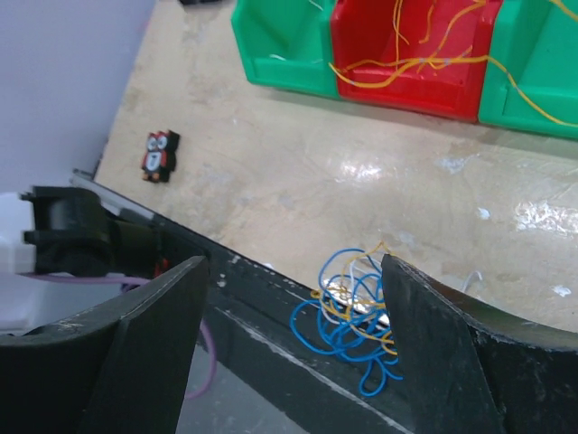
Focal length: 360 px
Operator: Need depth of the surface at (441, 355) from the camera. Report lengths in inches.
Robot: 3.5
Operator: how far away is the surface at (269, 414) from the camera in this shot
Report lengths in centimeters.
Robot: 32.4
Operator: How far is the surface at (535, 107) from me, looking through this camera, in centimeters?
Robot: 22.0
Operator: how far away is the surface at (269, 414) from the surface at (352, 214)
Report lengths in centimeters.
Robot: 19.8
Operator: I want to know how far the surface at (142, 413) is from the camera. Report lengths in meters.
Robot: 0.087
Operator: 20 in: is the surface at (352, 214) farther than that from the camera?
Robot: No
